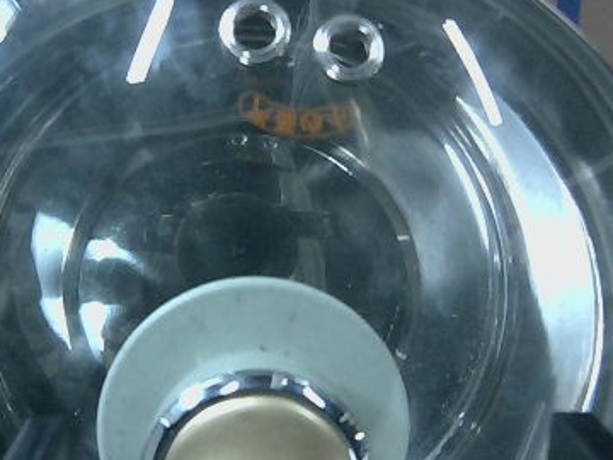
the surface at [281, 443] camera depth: 14.6 centimetres.
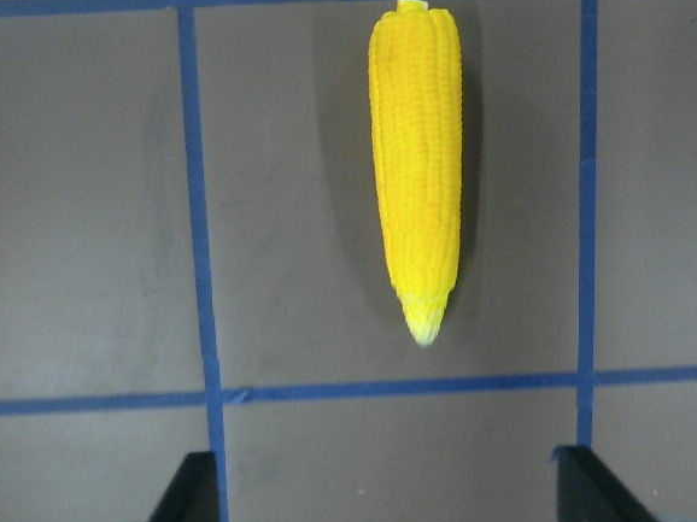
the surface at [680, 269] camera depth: 35.0 centimetres.
